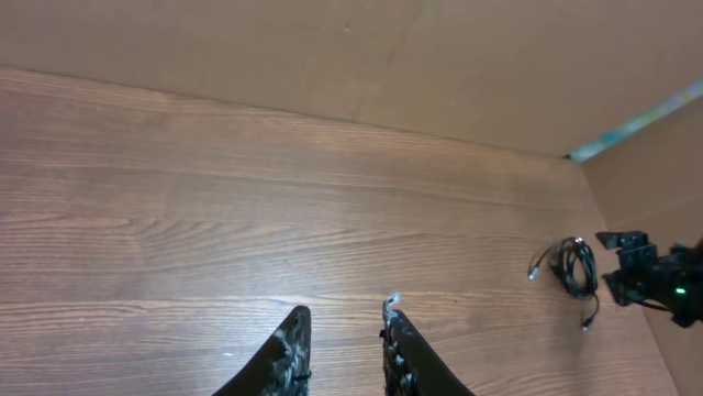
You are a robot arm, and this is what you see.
> Where along the depth axis is the surface at column 415, row 20, counting from the camera in cm?
Maybe 58.4 cm.
> Where along the depth axis is the surface at column 73, row 309, counting from the camera in cm?
Maybe 47.0 cm.
> Where along the depth axis is the surface at column 557, row 316, counting from the camera in cm?
Maybe 78.1 cm.
